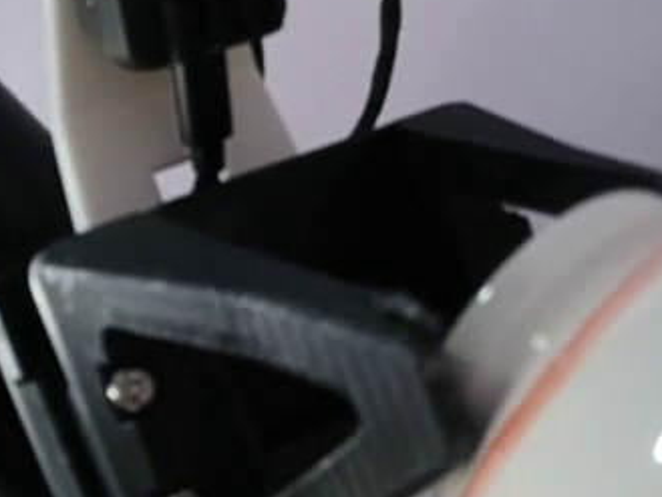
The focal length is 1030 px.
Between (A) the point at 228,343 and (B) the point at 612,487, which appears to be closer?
(B) the point at 612,487

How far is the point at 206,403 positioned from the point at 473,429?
0.193 feet

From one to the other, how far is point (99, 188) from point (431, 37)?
528 millimetres

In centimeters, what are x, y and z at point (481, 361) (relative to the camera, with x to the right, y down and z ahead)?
(1.6, 1.2, 10.9)

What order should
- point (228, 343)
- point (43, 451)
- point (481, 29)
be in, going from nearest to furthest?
point (228, 343), point (43, 451), point (481, 29)

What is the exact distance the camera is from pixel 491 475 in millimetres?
90

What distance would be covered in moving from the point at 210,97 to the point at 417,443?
10.0 centimetres

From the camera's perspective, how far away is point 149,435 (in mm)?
153

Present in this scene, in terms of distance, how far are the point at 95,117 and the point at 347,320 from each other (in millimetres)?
95

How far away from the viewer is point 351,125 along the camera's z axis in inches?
27.87

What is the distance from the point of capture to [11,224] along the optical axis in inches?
9.47

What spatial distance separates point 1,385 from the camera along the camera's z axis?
11.22 inches

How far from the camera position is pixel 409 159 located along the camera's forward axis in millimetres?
195

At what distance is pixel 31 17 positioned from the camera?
2.370 feet

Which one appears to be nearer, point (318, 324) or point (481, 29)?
point (318, 324)

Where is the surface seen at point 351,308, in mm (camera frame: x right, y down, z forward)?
(2, 7, 121)

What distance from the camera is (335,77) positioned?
0.705 m

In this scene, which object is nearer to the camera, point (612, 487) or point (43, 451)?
point (612, 487)

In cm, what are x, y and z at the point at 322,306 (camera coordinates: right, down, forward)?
(-0.1, 0.7, 12.3)

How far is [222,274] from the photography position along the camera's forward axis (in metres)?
0.138

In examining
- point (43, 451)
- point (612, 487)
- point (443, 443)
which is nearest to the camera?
point (612, 487)

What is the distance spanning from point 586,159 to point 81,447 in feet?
0.321

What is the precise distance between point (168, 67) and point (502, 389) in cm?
10.0
